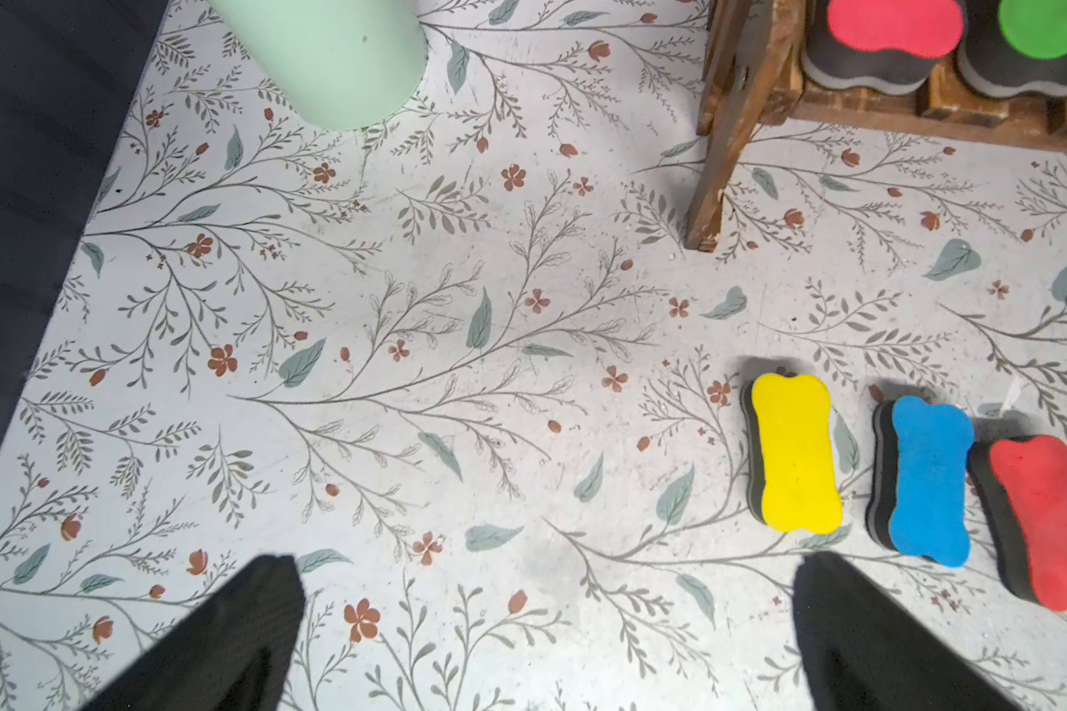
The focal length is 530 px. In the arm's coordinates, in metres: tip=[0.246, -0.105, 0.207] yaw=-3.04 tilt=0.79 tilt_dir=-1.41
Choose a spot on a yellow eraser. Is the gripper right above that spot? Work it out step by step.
Yellow eraser: pixel (792, 401)
Spot straight below the gripper: (562, 507)
Error right in the picture ≈ 0.118 m
Error up in the picture ≈ 0.048 m
Picture right, in the arm's axes = (cos(yaw), sin(yaw)) = (cos(-3.04), sin(-3.04)) = (-0.995, -0.101)
Picture up, in the arm's axes = (-sin(yaw), cos(yaw)) = (0.101, -0.995)
Move = error right × picture right + error up × picture up = 0.118 × (-0.995, -0.101) + 0.048 × (0.101, -0.995) = (-0.113, -0.060) m
Target = tip + move = (0.246, -0.105) + (-0.113, -0.060) = (0.133, -0.165) m
Distance to move = √((-0.113)² + (-0.060)²) = 0.128 m
Lined up (within 0.02 m)? 0.128 ≥ 0.02, so no
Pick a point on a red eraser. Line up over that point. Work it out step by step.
Red eraser: pixel (891, 6)
Spot straight below the gripper: (562, 507)
Error right in the picture ≈ 0.104 m
Error up in the picture ≈ 0.138 m
Picture right, in the arm's axes = (cos(yaw), sin(yaw)) = (cos(-3.04), sin(-3.04)) = (-0.995, -0.101)
Picture up, in the arm's axes = (-sin(yaw), cos(yaw)) = (0.101, -0.995)
Move = error right × picture right + error up × picture up = 0.104 × (-0.995, -0.101) + 0.138 × (0.101, -0.995) = (-0.090, -0.148) m
Target = tip + move = (0.246, -0.105) + (-0.090, -0.148) = (0.156, -0.253) m
Distance to move = √((-0.090)² + (-0.148)²) = 0.173 m
Lined up already (within 0.02 m)? 0.173 ≥ 0.02, so no
